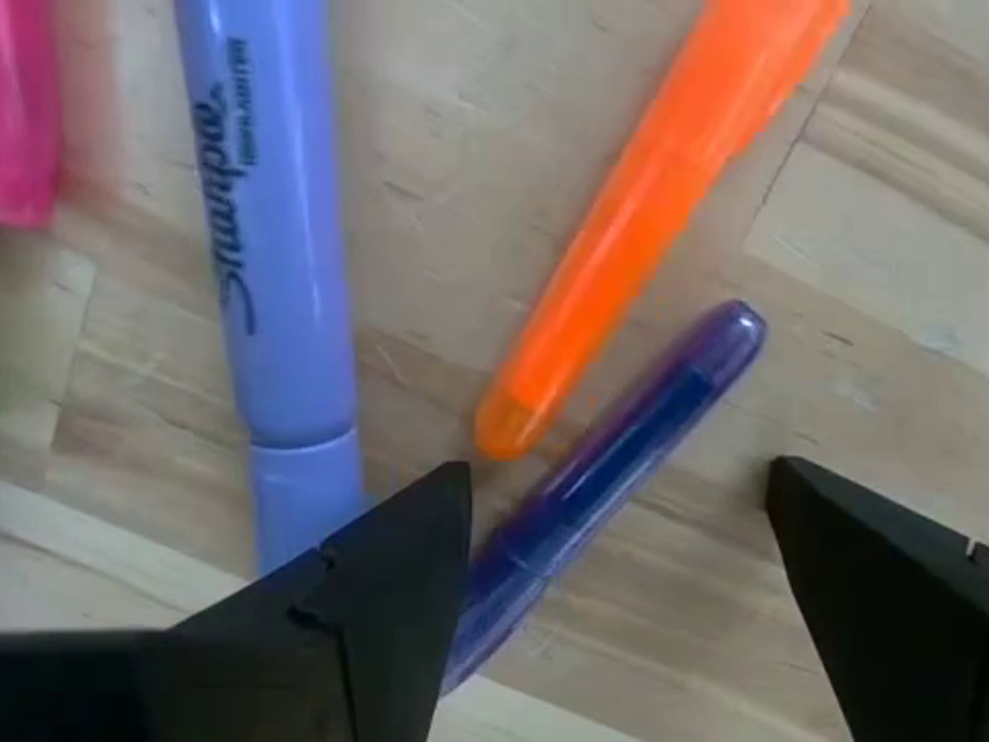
As the wrist camera sees it, which direction, left or right, brings the gripper toward contact with the lavender marker at (258, 248)?
=> left
If the camera turned toward the orange marker at (670, 207) and badly overshot, from which edge of the view would the orange marker at (670, 207) leave, left or right?
=> left
Pushing the lavender marker at (258, 248) away from the orange marker at (670, 207): left or right, camera view?
=> left
